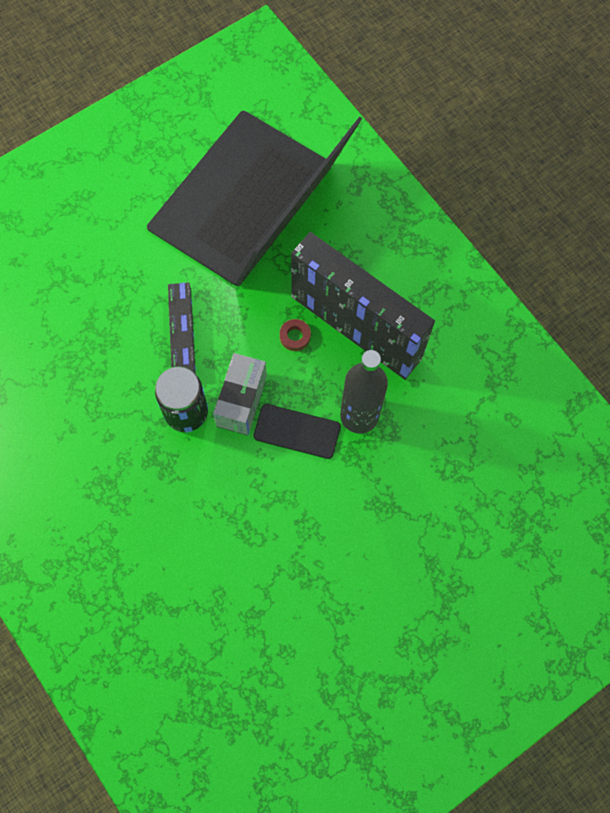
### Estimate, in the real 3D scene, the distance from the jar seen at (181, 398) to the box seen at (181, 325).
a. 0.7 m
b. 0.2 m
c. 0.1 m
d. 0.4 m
b

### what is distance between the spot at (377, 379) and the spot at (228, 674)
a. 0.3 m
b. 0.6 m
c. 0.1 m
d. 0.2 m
b

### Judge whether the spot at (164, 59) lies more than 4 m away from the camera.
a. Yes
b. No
b

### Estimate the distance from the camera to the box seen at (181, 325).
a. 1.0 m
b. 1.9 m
b

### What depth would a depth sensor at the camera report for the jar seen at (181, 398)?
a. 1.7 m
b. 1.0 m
a

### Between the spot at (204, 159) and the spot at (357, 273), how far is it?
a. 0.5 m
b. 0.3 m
a

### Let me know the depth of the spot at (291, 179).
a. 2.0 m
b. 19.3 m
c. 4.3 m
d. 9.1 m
a

